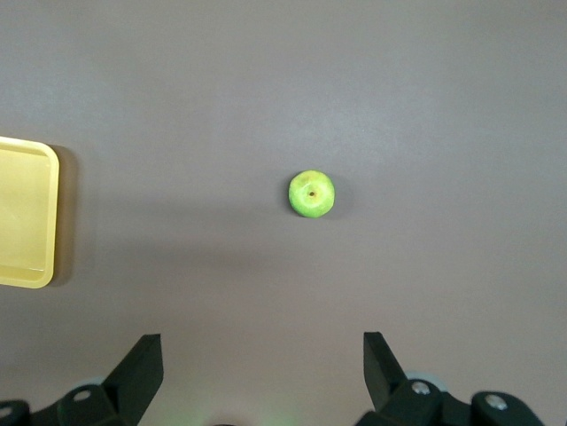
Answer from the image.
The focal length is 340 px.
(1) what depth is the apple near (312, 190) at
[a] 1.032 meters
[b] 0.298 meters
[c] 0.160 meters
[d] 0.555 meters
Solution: d
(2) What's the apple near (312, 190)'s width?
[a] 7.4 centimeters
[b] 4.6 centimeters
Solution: a
